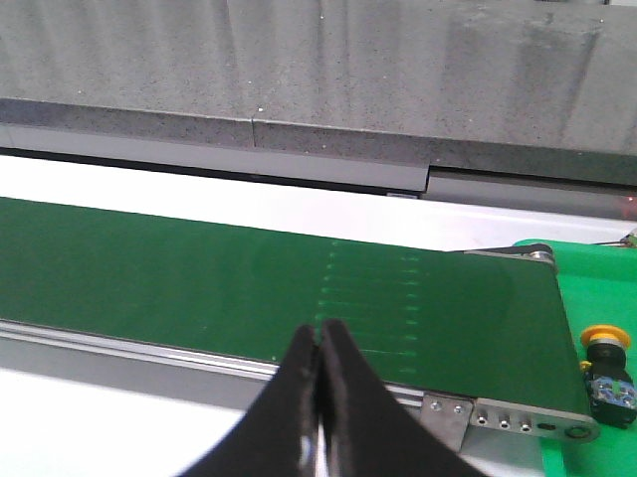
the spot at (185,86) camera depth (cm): 68
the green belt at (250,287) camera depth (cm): 42
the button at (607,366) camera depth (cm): 40
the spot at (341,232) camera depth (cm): 59
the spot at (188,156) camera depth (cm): 67
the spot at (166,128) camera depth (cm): 64
